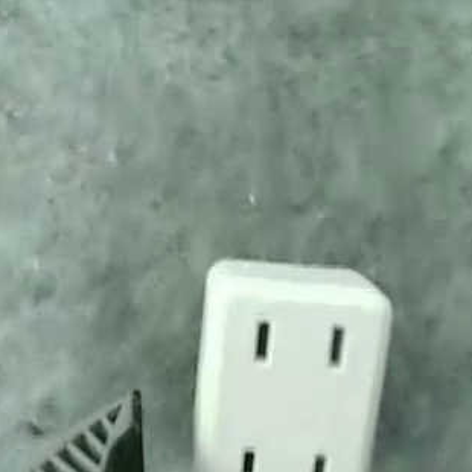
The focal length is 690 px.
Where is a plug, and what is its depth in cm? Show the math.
Position in the image: (294, 335)
Edges: (195, 414), (376, 430)
Span in the image = √((376 − 195)² + (430 − 414)²) = 182 px
Actual span ≈ 2.7 cm
Distance from the camera = focal length × actual span / span in the image = 690 × 2.7 / 182 = 10.2 cm
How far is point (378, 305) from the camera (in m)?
0.101
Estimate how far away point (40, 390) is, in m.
0.120
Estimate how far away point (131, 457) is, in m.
0.107
